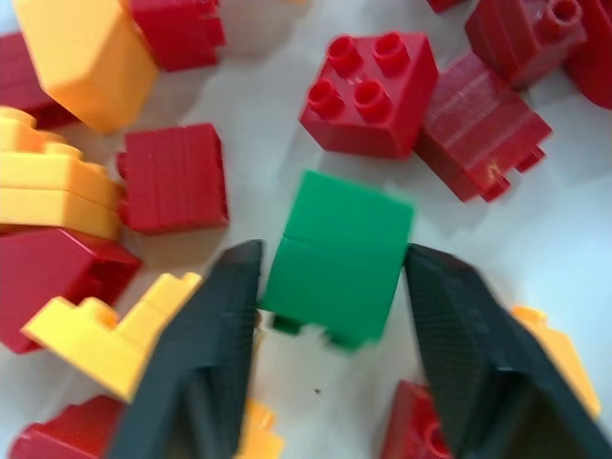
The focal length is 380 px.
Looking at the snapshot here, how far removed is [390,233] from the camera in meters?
0.094

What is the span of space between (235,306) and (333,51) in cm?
7.8

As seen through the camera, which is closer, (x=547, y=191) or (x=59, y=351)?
(x=59, y=351)

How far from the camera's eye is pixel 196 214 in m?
0.112

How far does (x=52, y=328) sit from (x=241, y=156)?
7.4 centimetres

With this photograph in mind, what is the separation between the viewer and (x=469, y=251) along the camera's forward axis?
0.118m

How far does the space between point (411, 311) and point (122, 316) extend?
89mm

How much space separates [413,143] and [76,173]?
10.1 cm

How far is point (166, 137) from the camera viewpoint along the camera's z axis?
0.381ft

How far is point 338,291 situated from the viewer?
3.59 inches

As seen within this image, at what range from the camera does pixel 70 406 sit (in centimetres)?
10.6

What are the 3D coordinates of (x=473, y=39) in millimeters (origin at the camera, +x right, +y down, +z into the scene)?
(56, -64, 125)

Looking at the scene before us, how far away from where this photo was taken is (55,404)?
0.115m

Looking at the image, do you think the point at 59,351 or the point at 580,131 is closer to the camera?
the point at 59,351

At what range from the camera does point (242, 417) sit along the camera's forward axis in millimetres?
78

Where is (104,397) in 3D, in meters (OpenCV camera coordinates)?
(-0.061, 0.050, 0.113)

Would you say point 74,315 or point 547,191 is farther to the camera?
point 547,191

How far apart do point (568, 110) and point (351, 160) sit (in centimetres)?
7.2

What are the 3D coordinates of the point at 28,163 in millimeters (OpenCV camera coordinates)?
(-76, -18, 102)

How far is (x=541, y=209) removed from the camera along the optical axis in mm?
117

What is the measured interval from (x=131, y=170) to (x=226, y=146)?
0.032 m
